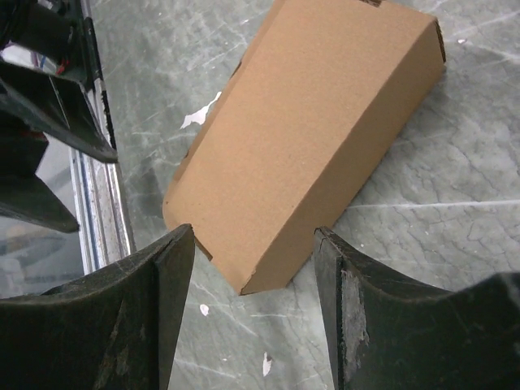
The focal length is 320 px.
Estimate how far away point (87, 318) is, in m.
0.06
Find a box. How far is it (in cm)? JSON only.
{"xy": [317, 138], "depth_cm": 17.5}
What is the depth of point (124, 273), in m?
0.08
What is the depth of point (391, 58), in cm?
15.8
